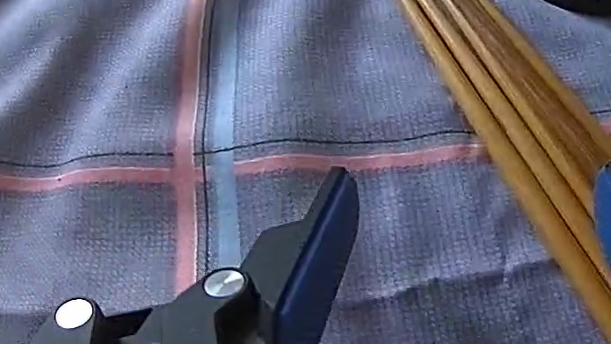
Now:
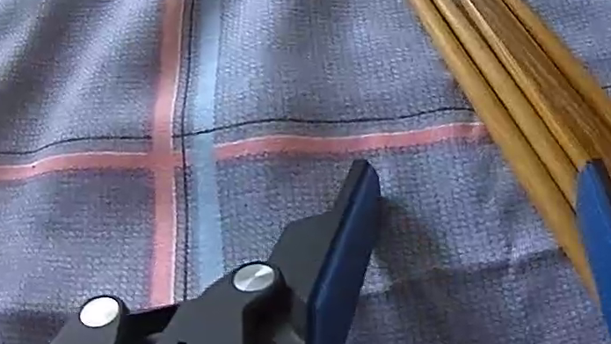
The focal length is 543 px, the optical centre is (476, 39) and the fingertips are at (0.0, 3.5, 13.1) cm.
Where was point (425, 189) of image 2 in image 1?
[427, 205]
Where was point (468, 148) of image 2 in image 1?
[467, 167]
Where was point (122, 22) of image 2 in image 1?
[144, 46]
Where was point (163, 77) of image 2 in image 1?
[184, 98]
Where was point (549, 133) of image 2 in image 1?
[544, 153]
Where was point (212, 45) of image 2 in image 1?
[229, 69]
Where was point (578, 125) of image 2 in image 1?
[572, 146]
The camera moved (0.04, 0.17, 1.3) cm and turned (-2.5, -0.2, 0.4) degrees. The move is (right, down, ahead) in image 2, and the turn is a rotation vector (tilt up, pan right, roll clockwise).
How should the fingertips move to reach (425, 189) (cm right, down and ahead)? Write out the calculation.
In image 1: (427, 205)
Lens distortion: small
With the camera's turn undone = (427, 205) rotated by (2.5, 0.2, -0.4) degrees = (431, 180)
Shift in y = 180 − 189 = -9 px, too small to triangulate
Depth ≈ 12.8 cm
Right of the camera ≈ -1.3 cm
Down from the camera ≈ 3.7 cm
Offset = (right, down, depth) − fingertips = (-1.3, 3.7, 12.8) − (0.0, 3.5, 13.1) = (-1.3, 0.2, -0.3) cm
Would closing now pinch that exact spot? yes
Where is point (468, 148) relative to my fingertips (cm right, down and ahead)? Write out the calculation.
In image 1: (467, 167)
Lens distortion: small
With the camera's turn undone = (467, 167) rotated by (2.5, 0.2, -0.4) degrees = (470, 142)
Shift in y = 142 − 148 = -6 px, too small to triangulate
Depth ≈ 13.7 cm
Right of the camera = (x − centre x) × depth / focal length = (468 − 476) × 13.7 / 543 = -0.2 cm
Down from the camera = (y − centre y) × depth / focal length = (148 − 39) × 13.7 / 543 = 2.8 cm
Offset = (right, down, depth) − fingertips = (-0.2, 2.8, 13.7) − (0.0, 3.5, 13.1) = (-0.2, -0.7, 0.6) cm
Would closing now pinch that exact spot? maybe
